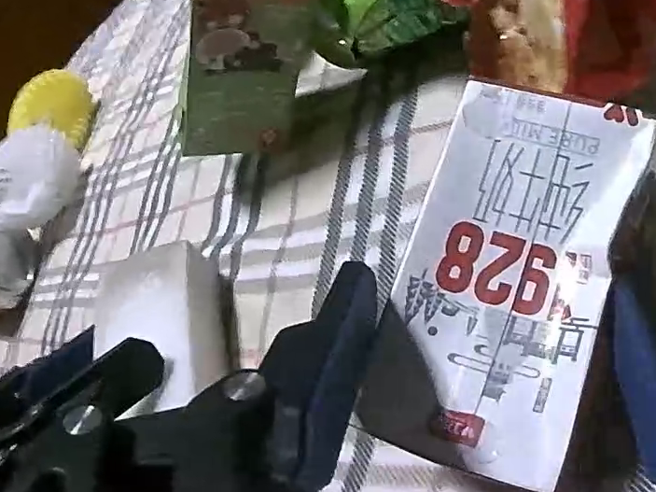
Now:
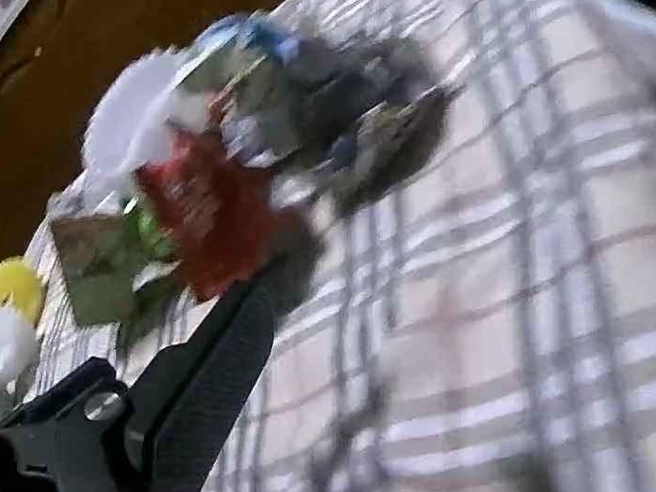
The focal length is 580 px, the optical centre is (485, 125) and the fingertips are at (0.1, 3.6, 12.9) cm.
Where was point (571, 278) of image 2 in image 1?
out of view
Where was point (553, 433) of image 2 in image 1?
out of view
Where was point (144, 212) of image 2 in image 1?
out of view
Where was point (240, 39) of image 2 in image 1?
out of view
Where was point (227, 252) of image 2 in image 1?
[601, 36]
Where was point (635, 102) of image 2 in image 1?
out of view
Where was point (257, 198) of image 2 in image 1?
out of view
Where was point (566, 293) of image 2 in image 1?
out of view
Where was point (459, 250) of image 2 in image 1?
out of view
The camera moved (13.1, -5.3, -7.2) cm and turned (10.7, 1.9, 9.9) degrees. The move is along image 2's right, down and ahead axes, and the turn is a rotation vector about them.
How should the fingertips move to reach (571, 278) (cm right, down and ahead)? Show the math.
In image 1: out of view, so can't triangulate
Depth ≈ 15.1 cm
Right of the camera = (x - centre x) * depth / focal length = (571 - 485) * 15.1 / 580 = 2.2 cm
Down from the camera = (y - centre y) * depth / focal length = (278 - 125) * 15.1 / 580 = 4.0 cm
From the fingertips = (right, down, depth) - fingertips = (2.2, 4.0, 15.1) - (0.1, 3.6, 12.9) = (2.1, 0.4, 2.2) cm
Between the fingers? no
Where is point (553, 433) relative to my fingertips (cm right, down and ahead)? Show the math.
In image 1: out of view, so can't triangulate
Depth ≈ 12.5 cm
Right of the camera ≈ 1.6 cm
Down from the camera ≈ 7.4 cm
From the fingertips = (right, down, depth) - fingertips = (1.6, 7.4, 12.5) - (0.1, 3.6, 12.9) = (1.5, 3.8, -0.4) cm
Between the fingers? no
